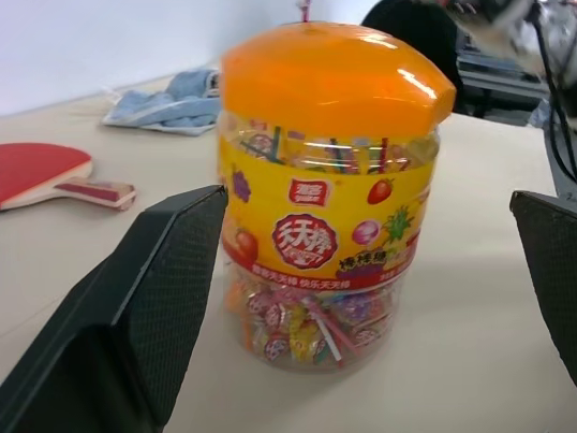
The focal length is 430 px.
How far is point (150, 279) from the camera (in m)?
0.063
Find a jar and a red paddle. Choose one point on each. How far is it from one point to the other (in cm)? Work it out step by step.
Jar: at (335, 107), depth ≈ 18.8 cm
Red paddle: at (56, 170), depth ≈ 41.3 cm
Difference across the image ≈ 27.8 cm
Depth difference = 41.3 − 18.8 = 22.5 cm
Straight-line distance = √(difference across the image² + depth difference²) = √(27.8² + 22.5²) = 35.8 cm
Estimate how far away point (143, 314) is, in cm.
6.1
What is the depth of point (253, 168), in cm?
20.7
